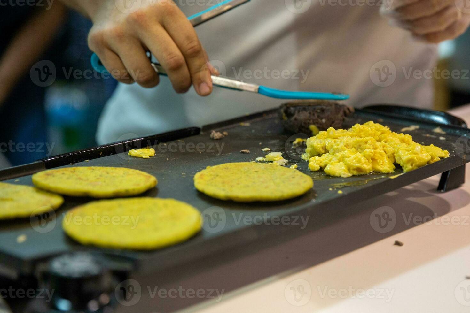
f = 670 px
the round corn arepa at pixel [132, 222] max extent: 108 mm
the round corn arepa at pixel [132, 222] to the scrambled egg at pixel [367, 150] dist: 235 mm
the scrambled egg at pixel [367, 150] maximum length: 135 mm
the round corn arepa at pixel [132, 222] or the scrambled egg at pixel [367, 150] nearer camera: the round corn arepa
